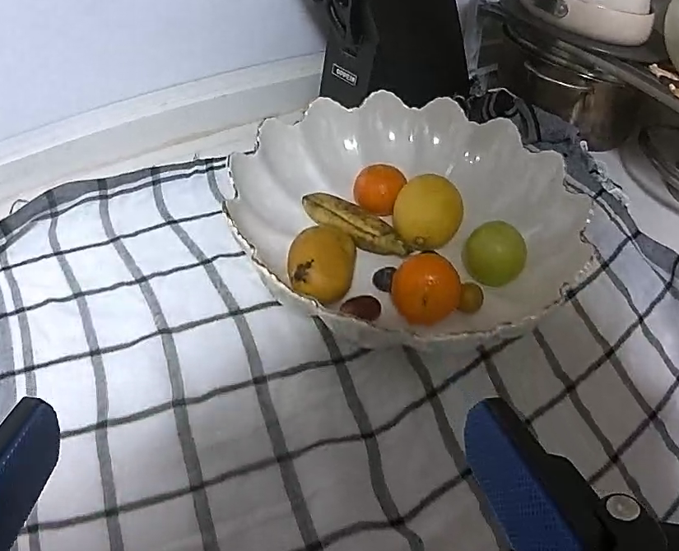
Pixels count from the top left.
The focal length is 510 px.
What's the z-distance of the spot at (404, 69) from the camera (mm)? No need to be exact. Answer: 483 millimetres.
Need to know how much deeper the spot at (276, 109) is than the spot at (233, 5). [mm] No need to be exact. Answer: 98 millimetres.
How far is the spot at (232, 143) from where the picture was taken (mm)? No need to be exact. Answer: 527 millimetres.
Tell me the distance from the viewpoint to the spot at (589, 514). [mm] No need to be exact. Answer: 71 millimetres.
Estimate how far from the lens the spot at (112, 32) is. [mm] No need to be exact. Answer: 420 millimetres.
